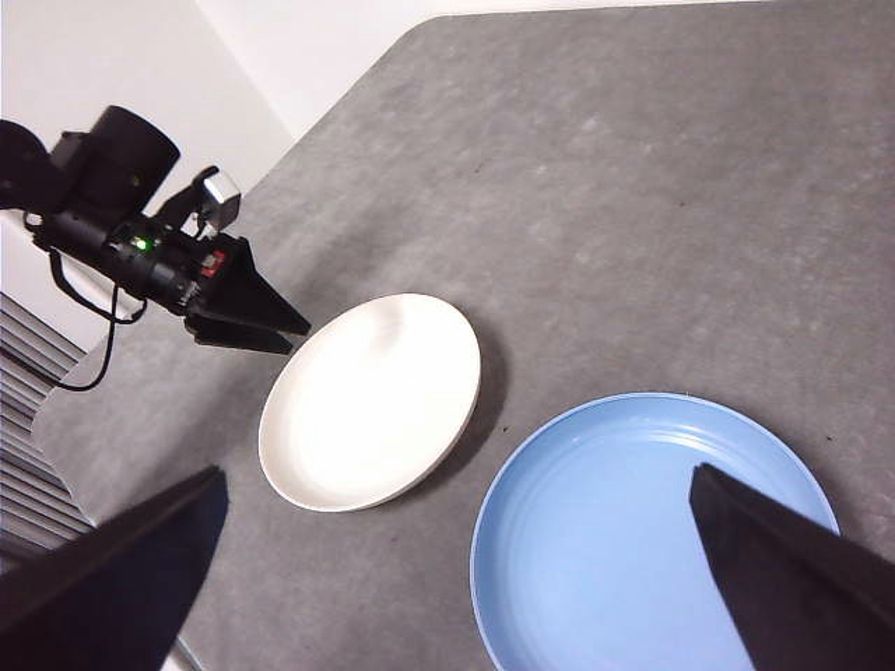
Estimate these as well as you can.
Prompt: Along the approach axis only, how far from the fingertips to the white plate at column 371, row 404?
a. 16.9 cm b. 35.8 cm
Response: b. 35.8 cm

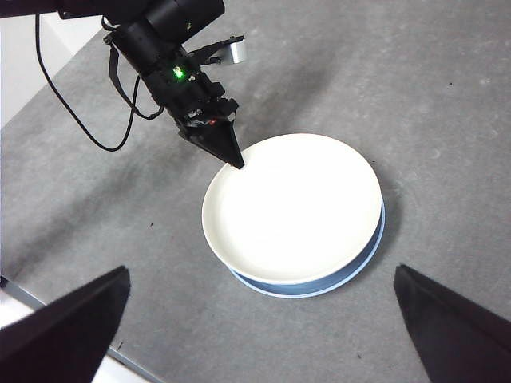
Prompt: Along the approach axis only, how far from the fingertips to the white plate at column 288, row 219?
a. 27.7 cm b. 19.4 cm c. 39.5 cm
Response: a. 27.7 cm

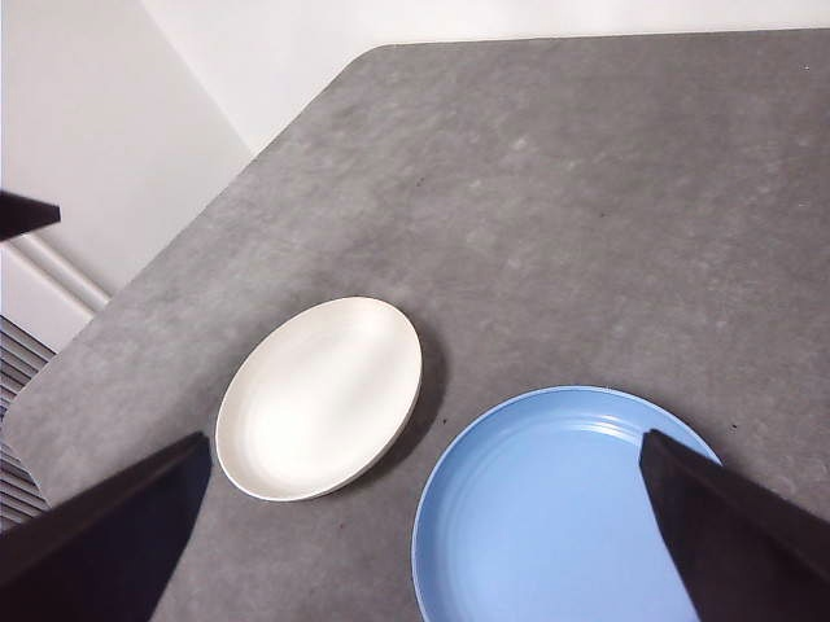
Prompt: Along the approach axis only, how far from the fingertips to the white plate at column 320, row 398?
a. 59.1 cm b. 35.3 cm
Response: b. 35.3 cm

